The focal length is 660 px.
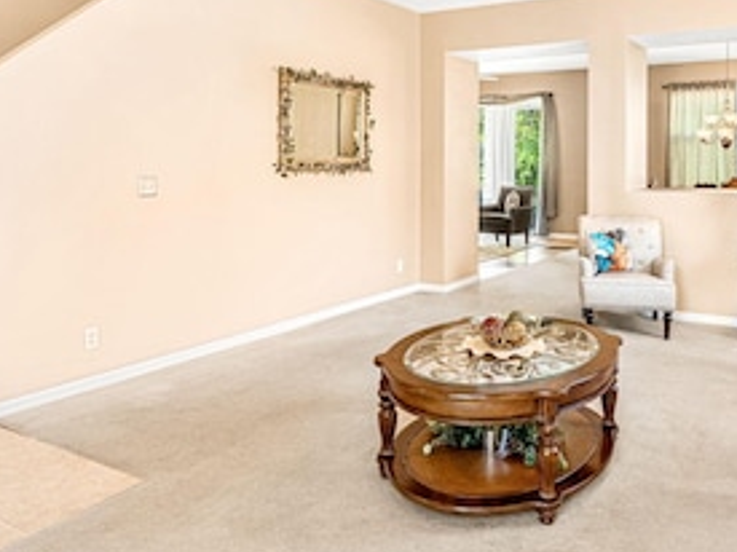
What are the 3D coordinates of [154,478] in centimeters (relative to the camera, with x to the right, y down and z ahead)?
(-86, 79, 308)

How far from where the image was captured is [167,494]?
9.63 ft

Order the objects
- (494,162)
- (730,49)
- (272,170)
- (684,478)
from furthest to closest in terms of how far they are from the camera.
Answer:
(494,162) > (730,49) > (272,170) > (684,478)

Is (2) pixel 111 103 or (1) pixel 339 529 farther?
(2) pixel 111 103

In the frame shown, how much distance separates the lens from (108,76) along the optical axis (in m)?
3.94

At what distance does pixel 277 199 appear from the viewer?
16.7ft

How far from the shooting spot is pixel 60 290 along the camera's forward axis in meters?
3.98

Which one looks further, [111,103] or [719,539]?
[111,103]

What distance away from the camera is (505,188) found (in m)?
9.73

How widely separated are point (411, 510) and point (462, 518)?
0.20 meters

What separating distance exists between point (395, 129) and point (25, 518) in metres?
4.27

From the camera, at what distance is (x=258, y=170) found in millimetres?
4904

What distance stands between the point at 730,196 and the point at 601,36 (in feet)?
5.56

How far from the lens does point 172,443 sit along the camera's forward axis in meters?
3.42

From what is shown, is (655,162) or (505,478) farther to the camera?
(655,162)

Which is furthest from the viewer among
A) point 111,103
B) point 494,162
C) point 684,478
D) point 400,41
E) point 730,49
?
point 494,162

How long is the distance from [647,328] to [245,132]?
338 centimetres

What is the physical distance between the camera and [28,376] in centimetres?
392

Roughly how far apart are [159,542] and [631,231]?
13.0ft

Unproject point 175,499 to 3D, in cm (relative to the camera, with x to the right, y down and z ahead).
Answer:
(-72, 82, 289)

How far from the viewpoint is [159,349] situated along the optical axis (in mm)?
4503

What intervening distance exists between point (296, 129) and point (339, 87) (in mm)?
588

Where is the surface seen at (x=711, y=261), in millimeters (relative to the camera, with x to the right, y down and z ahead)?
(2771, -131, 5082)
